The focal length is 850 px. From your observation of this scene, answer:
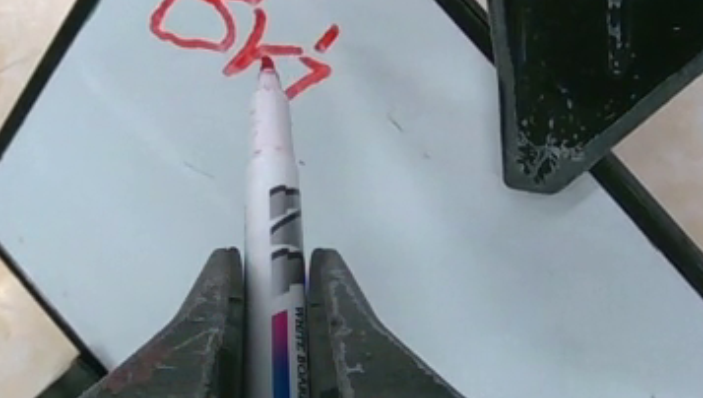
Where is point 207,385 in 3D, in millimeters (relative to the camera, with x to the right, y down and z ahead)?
(-14, 18, 85)

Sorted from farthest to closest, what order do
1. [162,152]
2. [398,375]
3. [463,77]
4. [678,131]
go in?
[678,131]
[162,152]
[463,77]
[398,375]

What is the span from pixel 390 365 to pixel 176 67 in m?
0.163

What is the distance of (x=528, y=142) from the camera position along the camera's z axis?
0.613 ft

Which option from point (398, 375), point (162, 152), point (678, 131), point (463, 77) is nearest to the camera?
point (398, 375)

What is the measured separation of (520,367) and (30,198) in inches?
7.00

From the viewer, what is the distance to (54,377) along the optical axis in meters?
0.341

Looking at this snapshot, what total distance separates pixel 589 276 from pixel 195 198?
116 millimetres

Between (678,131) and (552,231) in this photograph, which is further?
(678,131)

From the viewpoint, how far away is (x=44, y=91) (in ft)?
0.878

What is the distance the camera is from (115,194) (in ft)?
0.894

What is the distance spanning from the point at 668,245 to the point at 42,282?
0.225m

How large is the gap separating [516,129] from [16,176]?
0.617 ft

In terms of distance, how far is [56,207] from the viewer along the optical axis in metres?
0.291

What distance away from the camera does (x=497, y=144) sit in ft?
0.658

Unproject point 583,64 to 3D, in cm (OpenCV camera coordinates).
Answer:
(4.6, -2.7, 17.0)

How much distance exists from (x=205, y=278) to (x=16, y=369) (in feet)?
0.830

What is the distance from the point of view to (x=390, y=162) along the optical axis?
0.712ft

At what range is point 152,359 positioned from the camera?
0.305 feet

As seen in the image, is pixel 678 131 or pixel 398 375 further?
pixel 678 131

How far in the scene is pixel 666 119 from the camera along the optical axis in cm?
39.7

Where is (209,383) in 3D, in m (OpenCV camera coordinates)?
(-0.014, 0.018, 0.086)
